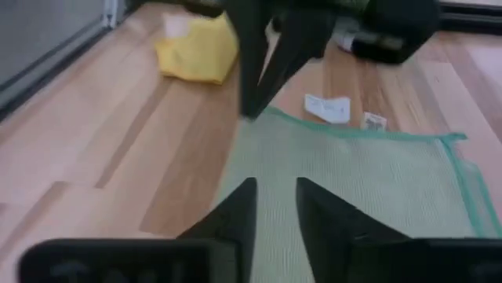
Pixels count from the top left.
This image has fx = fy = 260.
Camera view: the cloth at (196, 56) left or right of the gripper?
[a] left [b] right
[a] left
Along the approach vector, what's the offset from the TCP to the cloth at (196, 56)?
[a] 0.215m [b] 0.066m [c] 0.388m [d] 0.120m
[a] 0.215m
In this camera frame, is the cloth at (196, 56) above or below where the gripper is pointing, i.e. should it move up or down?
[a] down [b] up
[b] up
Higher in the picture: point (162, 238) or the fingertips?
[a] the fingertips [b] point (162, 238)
[a] the fingertips
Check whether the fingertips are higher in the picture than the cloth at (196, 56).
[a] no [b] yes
[a] no
